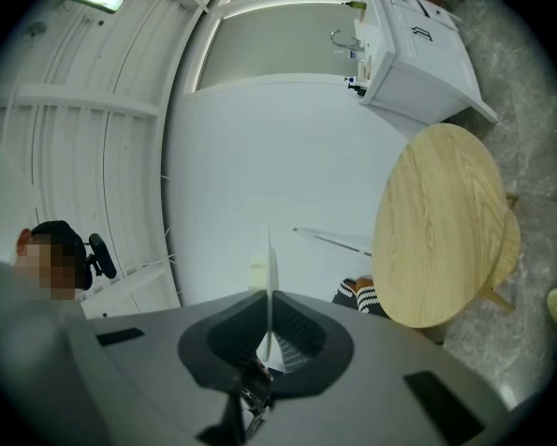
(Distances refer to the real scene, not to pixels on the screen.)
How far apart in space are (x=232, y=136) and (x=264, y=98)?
0.397m

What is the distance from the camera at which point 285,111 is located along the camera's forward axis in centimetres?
89.1

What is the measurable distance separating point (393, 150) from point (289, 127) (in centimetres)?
75.1

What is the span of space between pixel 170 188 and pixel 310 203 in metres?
1.540

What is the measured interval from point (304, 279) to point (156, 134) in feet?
6.805

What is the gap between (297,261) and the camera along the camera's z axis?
116.1 cm

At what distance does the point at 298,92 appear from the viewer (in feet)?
2.709

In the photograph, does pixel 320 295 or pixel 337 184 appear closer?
pixel 337 184

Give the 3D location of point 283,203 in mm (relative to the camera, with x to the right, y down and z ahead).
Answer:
(36, -147, 1074)

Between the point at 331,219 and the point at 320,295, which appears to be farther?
the point at 320,295

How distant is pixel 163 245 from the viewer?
1467mm

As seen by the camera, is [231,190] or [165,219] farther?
[165,219]

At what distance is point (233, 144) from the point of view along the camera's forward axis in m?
1.060

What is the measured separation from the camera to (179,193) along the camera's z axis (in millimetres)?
1350

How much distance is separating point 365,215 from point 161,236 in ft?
6.947

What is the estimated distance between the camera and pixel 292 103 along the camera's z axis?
86.0cm

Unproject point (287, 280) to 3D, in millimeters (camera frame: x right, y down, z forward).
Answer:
(87, 523, 1233)

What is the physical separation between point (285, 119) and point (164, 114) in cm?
133.5

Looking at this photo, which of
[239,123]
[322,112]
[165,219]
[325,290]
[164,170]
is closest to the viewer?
[322,112]

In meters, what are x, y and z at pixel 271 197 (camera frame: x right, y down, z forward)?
(-0.050, -0.200, 1.085)

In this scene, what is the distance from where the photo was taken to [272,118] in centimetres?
92.8

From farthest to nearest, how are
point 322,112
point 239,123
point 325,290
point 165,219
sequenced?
point 165,219 → point 325,290 → point 239,123 → point 322,112

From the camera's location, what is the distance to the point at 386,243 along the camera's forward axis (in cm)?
47.7
